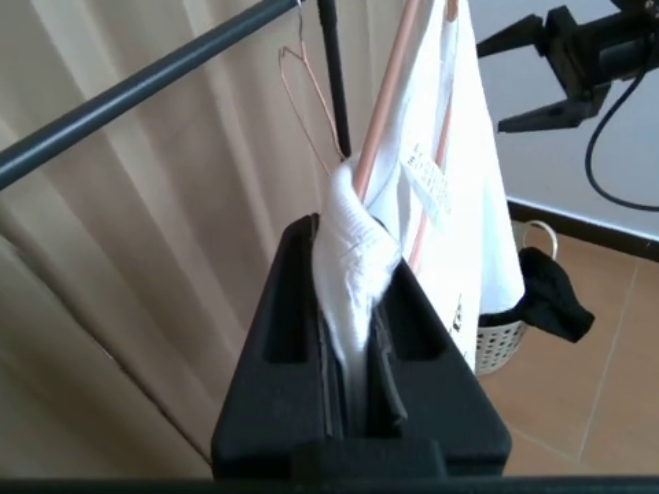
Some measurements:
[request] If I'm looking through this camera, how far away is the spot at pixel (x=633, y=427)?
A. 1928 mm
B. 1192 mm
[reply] B.
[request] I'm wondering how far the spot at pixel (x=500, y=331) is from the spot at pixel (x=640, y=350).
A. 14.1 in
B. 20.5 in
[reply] B.
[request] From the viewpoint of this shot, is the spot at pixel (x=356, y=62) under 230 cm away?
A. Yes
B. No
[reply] A.
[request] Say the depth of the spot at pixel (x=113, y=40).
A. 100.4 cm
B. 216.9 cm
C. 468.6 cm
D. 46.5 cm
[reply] D.
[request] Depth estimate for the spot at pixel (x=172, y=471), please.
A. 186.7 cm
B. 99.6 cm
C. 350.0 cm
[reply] B.
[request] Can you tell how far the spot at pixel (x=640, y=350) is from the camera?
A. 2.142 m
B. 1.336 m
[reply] B.
